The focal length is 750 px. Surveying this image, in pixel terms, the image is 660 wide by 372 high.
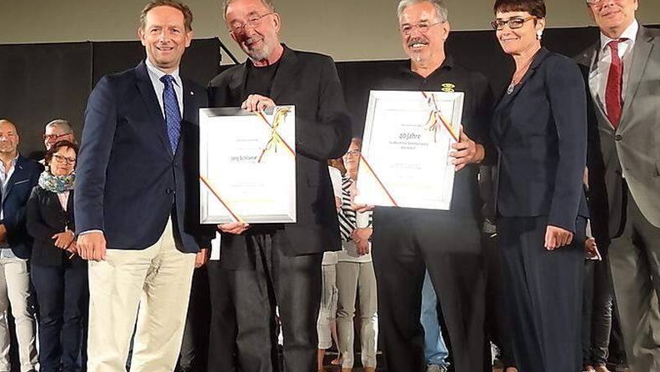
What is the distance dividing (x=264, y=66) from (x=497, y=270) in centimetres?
117

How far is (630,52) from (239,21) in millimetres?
1340

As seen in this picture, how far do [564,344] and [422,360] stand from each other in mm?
519

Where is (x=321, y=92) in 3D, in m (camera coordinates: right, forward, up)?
(-0.03, 2.71, 0.34)

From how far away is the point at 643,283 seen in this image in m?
2.51

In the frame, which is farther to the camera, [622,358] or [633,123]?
[622,358]

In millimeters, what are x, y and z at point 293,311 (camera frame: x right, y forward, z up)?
(-123, 2568, -429)

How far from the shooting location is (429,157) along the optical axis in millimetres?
2416

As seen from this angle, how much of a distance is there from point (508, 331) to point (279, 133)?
1.00 m

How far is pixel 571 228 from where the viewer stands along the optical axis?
219 cm

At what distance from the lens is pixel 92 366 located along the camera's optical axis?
8.09ft

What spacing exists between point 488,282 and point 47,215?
340cm

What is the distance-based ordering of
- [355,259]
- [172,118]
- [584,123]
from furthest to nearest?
[355,259], [172,118], [584,123]

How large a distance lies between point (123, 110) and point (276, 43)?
58 centimetres

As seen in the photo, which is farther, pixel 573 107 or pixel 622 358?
pixel 622 358

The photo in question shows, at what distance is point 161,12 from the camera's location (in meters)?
2.62

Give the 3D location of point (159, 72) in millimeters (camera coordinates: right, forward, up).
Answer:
(-596, 2684, 399)

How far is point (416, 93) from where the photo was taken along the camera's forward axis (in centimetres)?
246

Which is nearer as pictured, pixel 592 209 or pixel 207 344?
pixel 592 209

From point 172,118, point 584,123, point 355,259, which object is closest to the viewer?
point 584,123

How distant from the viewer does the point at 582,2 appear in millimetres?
7128

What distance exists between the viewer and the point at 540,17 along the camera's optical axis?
7.85 feet

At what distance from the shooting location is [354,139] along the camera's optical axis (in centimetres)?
561
